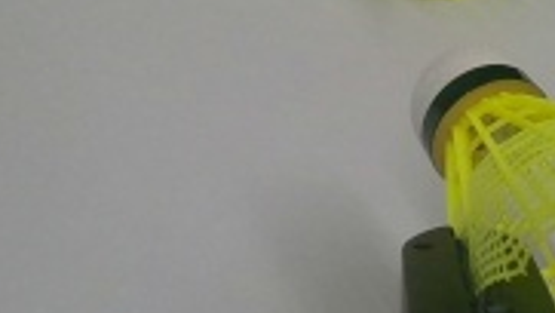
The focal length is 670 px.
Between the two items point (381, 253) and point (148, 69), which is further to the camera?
point (148, 69)

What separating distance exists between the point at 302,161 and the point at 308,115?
1.9 cm

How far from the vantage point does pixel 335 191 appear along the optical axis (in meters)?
0.188

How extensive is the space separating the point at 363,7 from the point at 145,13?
2.95 inches

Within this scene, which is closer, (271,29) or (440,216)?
(440,216)

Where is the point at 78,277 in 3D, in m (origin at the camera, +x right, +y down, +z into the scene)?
(-0.047, 0.030, 0.170)

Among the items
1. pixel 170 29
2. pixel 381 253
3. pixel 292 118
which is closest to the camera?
pixel 381 253

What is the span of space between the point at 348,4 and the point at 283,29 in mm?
28

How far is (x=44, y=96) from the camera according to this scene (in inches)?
8.46

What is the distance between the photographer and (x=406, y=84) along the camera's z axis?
0.722 ft

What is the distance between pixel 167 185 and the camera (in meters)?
0.190

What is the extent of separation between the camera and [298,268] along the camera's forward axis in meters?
0.171

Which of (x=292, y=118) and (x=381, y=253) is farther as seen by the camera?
(x=292, y=118)

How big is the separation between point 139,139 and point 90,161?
15mm

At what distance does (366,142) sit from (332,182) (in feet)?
0.064

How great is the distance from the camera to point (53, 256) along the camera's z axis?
17.5cm

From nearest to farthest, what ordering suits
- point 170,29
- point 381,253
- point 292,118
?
point 381,253 → point 292,118 → point 170,29

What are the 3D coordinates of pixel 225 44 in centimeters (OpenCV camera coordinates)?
(-1.6, -3.6, 23.3)

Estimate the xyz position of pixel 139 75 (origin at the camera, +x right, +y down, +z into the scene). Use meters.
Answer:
(-0.041, -0.024, 0.222)

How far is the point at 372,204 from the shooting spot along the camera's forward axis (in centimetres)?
18.5

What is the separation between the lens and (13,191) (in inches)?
7.46

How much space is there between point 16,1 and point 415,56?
0.133 metres

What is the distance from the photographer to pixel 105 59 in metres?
0.227
